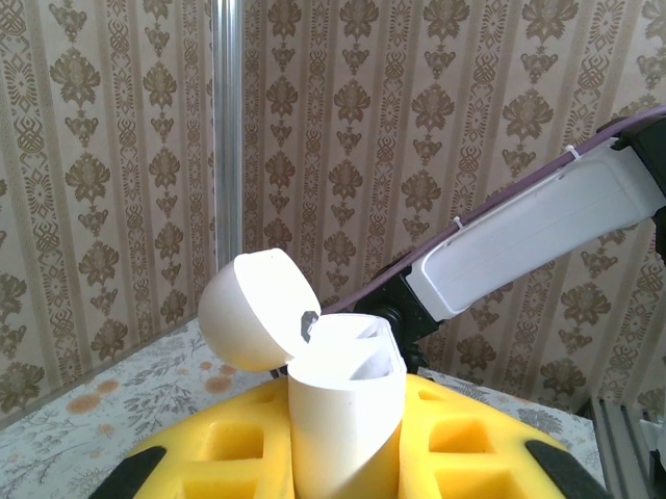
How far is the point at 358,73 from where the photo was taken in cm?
68.3

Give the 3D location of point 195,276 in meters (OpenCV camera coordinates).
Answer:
(-0.294, 0.054, 0.841)

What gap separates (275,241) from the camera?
853 millimetres

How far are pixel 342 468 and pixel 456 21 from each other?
68.0cm

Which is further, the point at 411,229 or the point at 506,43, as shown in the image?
the point at 411,229

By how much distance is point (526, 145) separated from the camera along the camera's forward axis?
1.984ft

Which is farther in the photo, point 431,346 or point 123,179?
point 431,346

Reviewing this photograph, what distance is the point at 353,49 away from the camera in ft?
2.221

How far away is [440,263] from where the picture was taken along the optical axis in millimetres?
327

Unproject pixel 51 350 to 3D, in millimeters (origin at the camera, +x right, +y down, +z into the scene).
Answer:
(-419, 148, 590)

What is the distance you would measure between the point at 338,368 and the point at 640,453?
67.9 cm

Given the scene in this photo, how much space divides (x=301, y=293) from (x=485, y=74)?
2.054ft

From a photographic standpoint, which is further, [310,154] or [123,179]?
[310,154]

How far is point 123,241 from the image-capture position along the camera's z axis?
2.184 ft

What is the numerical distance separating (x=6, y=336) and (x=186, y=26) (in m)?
0.553

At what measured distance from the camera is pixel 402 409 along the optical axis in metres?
0.072

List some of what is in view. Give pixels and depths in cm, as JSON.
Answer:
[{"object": "charging case", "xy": [342, 410], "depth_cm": 6.3}]

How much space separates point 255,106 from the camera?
786mm
